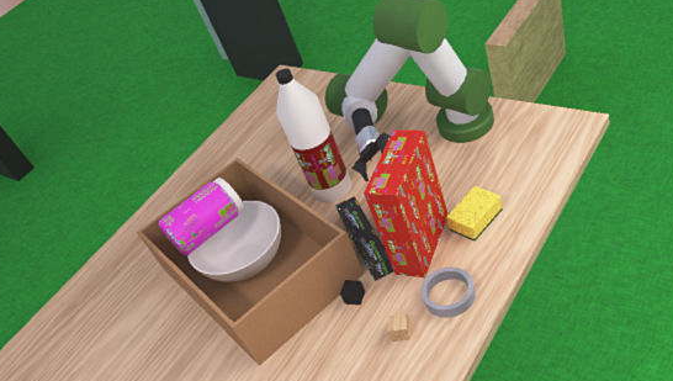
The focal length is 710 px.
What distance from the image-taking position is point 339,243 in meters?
1.283

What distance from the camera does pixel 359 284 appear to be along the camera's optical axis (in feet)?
4.270

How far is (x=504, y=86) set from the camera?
272.0cm

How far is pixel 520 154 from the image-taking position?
146.1 cm

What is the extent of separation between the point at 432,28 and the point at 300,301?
55.2cm

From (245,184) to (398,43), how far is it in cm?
48.1

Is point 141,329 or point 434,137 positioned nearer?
point 141,329

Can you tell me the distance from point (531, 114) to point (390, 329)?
2.056ft

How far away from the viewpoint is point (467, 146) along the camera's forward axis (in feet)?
5.022

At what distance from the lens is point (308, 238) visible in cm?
147.1

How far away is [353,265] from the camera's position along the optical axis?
1330mm

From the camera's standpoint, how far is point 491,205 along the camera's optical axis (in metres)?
1.331

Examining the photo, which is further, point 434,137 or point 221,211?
point 434,137

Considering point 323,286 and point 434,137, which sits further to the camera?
point 434,137

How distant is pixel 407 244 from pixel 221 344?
0.404 metres

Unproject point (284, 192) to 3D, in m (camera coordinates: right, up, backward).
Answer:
(-0.103, -0.005, -1.414)

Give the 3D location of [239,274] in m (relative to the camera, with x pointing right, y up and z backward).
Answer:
(-0.185, -0.161, -1.369)
